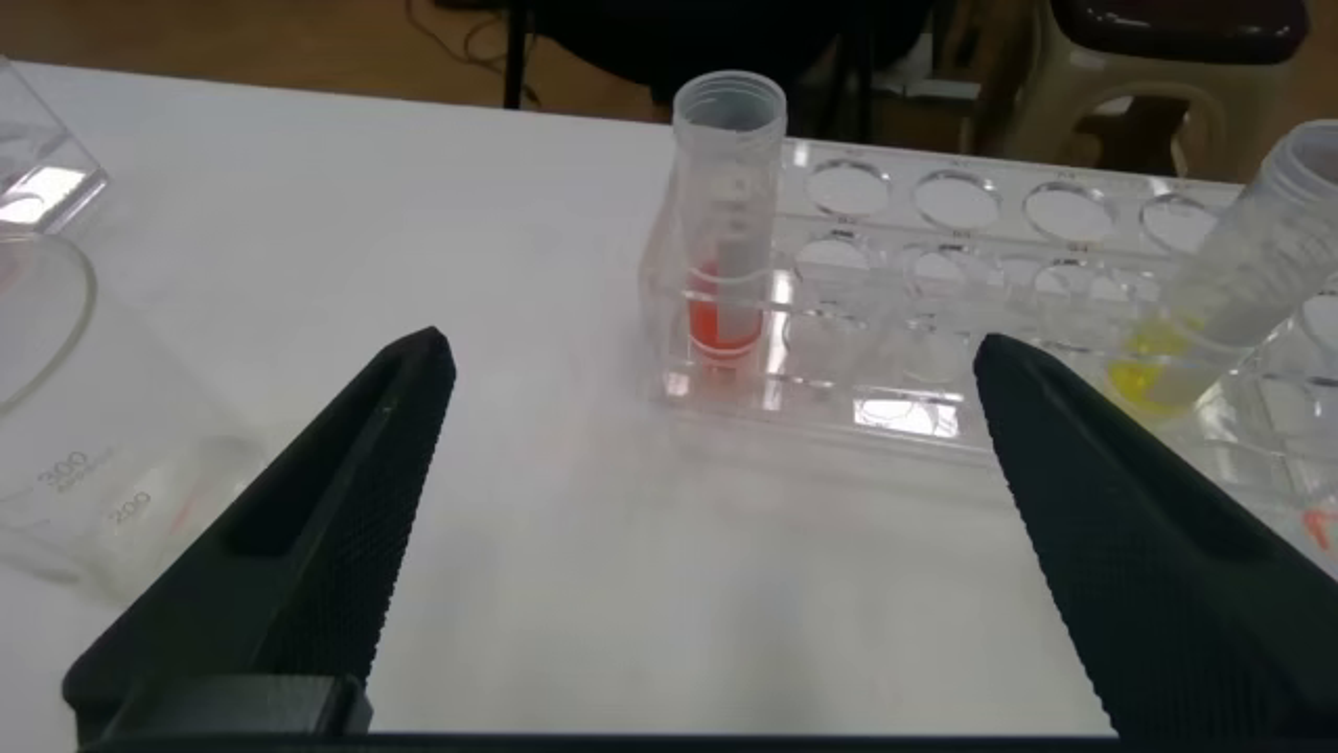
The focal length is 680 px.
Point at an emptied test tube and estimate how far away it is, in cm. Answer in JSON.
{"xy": [732, 101], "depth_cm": 18.2}
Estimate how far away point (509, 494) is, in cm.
25.5
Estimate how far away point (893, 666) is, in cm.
21.4
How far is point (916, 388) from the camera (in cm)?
26.1
